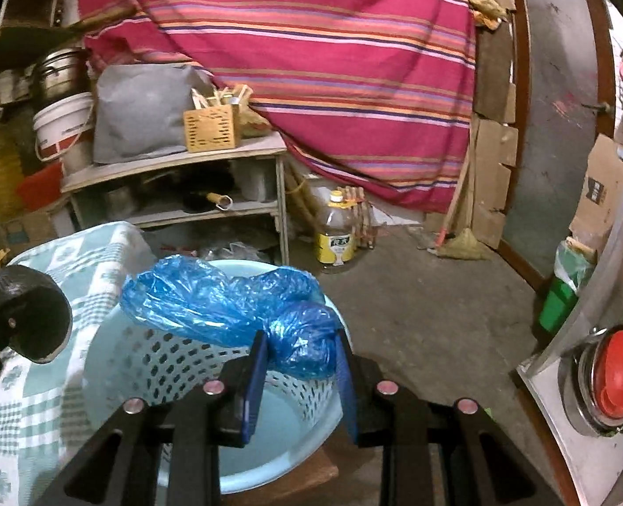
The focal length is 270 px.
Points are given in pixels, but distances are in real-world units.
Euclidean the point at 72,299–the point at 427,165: 140.5cm
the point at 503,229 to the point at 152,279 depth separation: 108.2cm
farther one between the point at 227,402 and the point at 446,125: the point at 446,125
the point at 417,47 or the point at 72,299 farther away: the point at 417,47
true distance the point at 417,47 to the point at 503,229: 102.6cm
